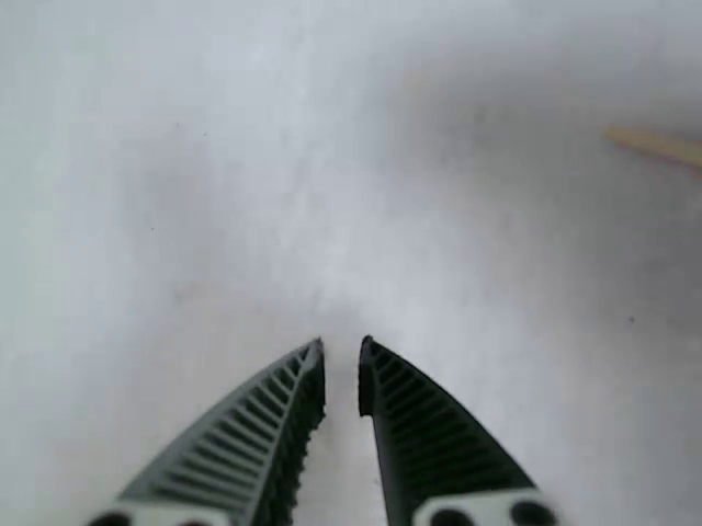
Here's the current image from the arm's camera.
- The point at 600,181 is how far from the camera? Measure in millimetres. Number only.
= 147
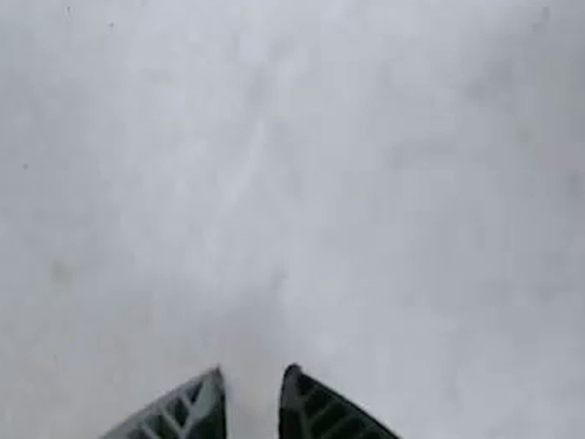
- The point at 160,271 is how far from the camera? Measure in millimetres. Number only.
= 169
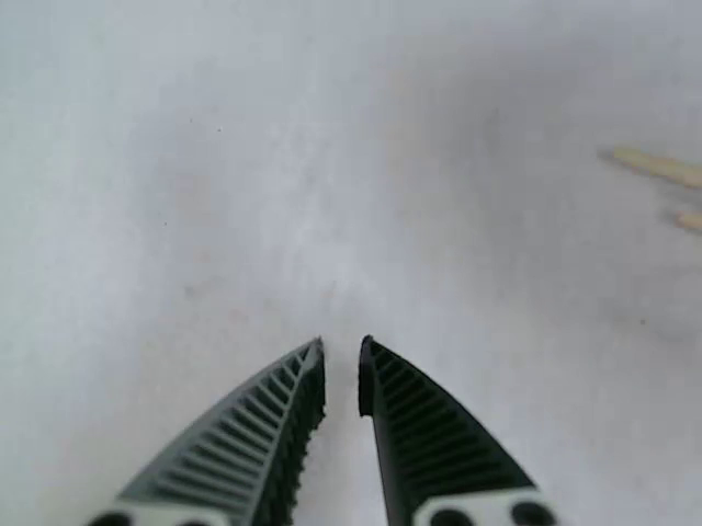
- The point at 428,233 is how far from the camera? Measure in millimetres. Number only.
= 159
